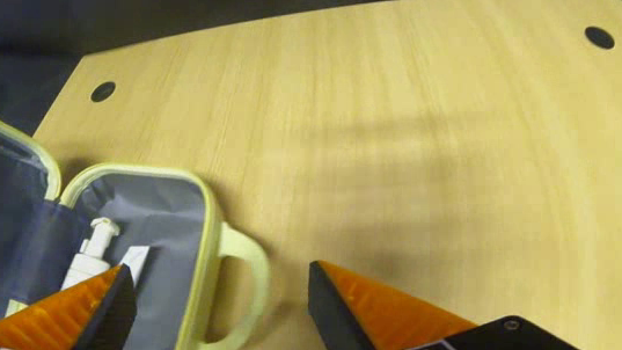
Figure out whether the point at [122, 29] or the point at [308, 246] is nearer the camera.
point at [308, 246]
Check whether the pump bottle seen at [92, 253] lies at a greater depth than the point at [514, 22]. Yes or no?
no
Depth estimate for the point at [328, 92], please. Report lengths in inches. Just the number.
19.5
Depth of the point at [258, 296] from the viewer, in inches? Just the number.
14.3
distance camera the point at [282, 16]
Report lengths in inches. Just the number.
23.5
